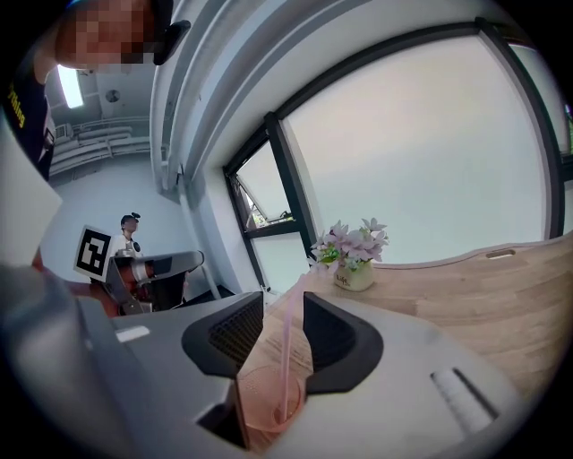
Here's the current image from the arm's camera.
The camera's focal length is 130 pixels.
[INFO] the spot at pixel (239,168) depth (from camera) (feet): 4.5
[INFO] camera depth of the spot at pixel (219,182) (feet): 4.8
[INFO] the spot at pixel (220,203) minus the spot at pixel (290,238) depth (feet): 1.0
